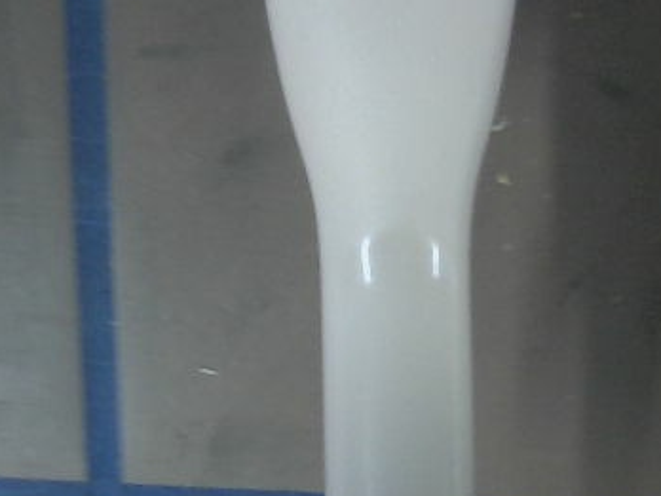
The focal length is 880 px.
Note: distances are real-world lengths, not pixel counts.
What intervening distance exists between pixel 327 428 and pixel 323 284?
0.077 ft

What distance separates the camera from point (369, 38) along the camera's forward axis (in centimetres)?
13.8

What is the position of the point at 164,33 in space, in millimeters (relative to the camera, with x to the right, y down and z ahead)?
(-41, -52, 219)

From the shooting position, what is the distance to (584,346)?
0.228 metres

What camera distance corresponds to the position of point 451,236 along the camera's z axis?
140 mm

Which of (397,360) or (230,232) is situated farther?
(230,232)

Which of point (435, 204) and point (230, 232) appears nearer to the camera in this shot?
point (435, 204)

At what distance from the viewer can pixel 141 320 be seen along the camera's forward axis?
232 mm

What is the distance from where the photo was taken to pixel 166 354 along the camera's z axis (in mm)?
233

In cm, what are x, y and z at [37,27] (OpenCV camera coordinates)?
(-7.2, -5.4, 22.0)

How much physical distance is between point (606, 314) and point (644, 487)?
50 mm

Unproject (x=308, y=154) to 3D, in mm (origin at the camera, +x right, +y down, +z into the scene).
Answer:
(-4, -15, 146)

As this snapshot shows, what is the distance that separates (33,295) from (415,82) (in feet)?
0.445

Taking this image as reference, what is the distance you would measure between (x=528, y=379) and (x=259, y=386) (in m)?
0.071

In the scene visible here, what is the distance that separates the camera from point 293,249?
8.93 inches

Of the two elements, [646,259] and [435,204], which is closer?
[435,204]

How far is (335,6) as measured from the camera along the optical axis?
0.138m

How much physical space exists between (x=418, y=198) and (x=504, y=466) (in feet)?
0.397

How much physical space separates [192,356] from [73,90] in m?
0.074

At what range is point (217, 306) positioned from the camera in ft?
0.755

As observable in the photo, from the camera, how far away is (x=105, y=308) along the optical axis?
23.2 cm
